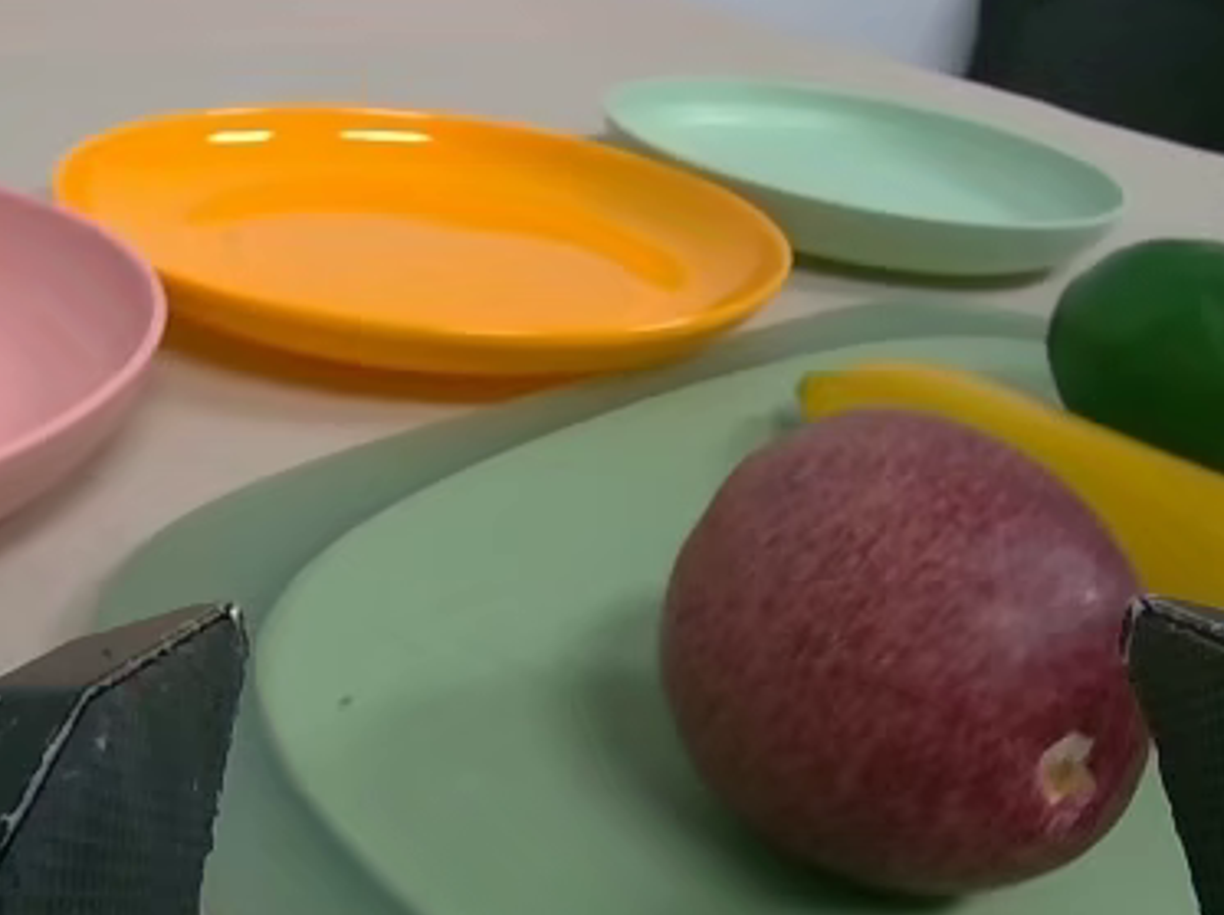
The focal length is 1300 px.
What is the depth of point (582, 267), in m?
0.376
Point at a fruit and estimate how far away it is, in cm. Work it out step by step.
Location: (894, 601)
Edges: (902, 414), (902, 890)
Apparent size = 890 - 414 = 476 px
Physical size ≈ 5.6 cm
Depth = focal length × physical size / apparent size = 1300 × 5.6 / 476 = 15.3 cm
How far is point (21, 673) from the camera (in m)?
0.080
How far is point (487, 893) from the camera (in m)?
0.160
